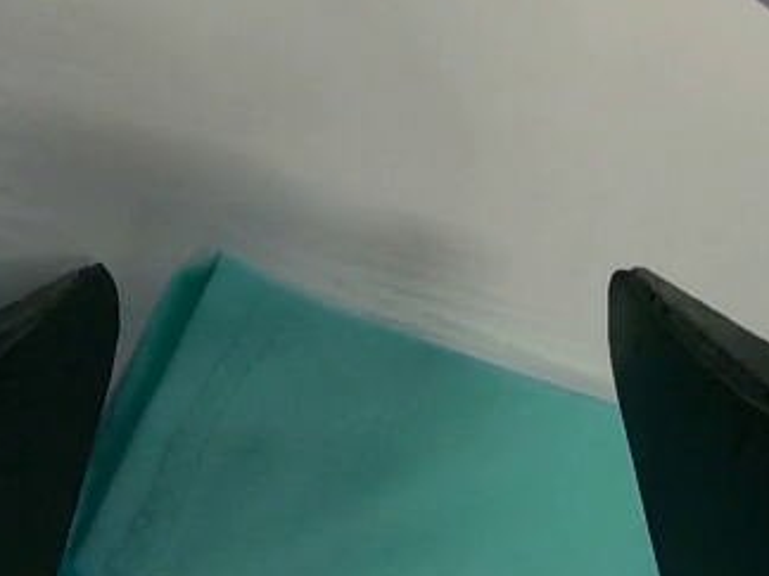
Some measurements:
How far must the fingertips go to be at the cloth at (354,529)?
around 6.2 centimeters
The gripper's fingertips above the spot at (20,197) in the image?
no
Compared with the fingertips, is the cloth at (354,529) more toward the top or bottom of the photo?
bottom
